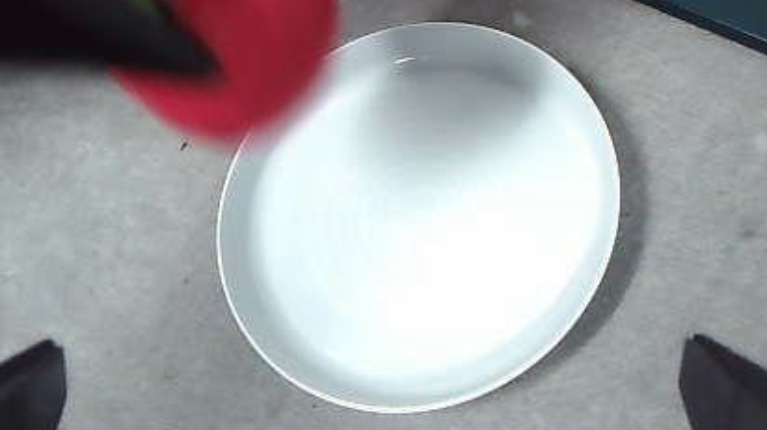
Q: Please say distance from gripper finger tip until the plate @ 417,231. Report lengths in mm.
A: 258mm.
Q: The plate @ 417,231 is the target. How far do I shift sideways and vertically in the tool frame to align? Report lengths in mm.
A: 20mm to the right / 95mm down.
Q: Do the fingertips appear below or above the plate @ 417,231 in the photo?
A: Below.
